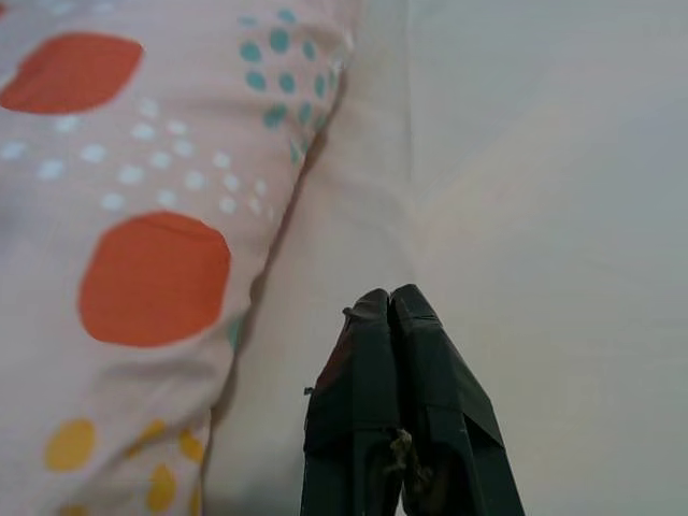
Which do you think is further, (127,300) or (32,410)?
(127,300)

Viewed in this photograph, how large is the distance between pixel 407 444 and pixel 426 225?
0.197 m

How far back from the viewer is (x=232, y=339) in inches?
8.10

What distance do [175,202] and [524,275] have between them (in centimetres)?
17.0

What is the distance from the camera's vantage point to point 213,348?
190 millimetres

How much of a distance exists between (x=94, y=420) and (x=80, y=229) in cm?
7.1

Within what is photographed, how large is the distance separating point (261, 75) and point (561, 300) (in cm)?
19.5

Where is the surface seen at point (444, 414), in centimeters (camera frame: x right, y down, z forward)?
(1.6, 2.5, 6.7)

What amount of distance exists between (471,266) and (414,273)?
3.0 centimetres

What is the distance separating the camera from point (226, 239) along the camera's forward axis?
20.2 centimetres

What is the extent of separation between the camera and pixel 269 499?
0.603ft

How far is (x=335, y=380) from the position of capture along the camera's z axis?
7.3cm

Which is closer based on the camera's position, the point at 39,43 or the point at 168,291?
the point at 168,291

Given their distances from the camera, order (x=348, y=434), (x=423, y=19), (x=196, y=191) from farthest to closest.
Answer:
1. (x=423, y=19)
2. (x=196, y=191)
3. (x=348, y=434)

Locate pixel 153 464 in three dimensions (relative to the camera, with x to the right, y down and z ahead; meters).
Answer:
(-0.072, 0.082, 0.166)

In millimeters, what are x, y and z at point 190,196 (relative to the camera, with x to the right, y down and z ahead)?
(-67, -24, 193)

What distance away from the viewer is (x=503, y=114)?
30.1 cm

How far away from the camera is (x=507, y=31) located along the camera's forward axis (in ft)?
1.221

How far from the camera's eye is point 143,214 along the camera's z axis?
179 mm

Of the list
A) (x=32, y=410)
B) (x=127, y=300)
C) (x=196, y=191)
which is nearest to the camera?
(x=32, y=410)

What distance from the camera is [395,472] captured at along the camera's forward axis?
0.215ft

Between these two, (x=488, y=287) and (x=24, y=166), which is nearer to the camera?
(x=24, y=166)

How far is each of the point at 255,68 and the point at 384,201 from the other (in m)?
0.108
